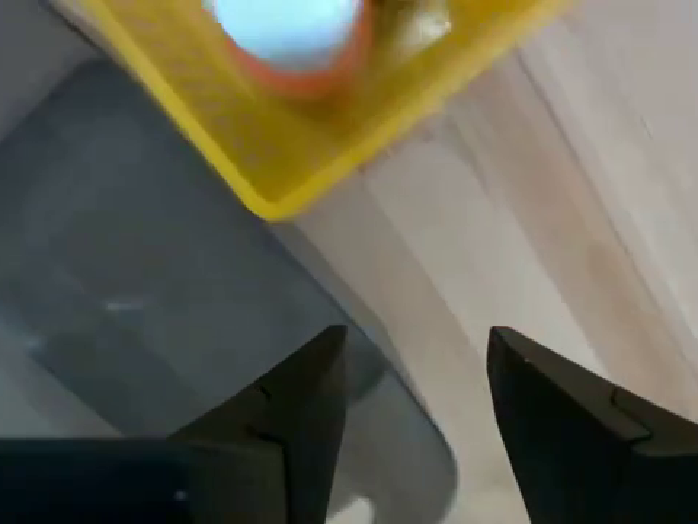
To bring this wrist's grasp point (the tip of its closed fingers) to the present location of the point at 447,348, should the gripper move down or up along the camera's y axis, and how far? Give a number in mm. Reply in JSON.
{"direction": "down", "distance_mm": 20}

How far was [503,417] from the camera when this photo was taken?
0.091 m

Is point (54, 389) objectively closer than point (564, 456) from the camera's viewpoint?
No

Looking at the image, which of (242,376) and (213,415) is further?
(242,376)

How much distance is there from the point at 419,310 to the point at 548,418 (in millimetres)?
134

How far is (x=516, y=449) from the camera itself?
3.38 inches

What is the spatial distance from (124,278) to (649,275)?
0.229 metres

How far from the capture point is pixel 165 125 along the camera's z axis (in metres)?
0.186

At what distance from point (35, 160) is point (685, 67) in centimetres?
26.1

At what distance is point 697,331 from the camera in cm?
21.2

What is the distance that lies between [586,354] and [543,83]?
12.3 cm

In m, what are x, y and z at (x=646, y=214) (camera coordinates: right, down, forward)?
(0.130, -0.021, 0.198)

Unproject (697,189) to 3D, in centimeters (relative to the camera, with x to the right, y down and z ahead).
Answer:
(15.1, -3.1, 19.5)

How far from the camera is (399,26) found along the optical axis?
0.176 meters

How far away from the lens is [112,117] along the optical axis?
18.5cm

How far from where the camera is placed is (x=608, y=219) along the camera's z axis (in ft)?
0.650

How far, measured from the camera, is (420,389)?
0.217 metres

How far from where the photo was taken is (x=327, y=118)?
0.181 metres

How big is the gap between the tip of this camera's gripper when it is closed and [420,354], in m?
0.108

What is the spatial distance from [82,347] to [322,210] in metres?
0.119

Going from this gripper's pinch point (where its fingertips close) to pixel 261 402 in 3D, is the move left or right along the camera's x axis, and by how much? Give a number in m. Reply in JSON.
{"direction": "left", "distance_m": 0.030}

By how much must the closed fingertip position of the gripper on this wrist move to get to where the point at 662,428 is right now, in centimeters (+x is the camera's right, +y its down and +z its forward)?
(2.4, 0.3, -5.0)

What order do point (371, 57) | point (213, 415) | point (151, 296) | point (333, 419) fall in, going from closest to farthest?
1. point (213, 415)
2. point (333, 419)
3. point (371, 57)
4. point (151, 296)

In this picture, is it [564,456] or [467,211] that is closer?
[564,456]

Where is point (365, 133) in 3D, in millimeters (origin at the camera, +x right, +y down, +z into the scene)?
(5, -36, 132)

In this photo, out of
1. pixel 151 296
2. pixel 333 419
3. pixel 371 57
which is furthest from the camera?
pixel 151 296

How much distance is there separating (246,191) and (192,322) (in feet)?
0.306
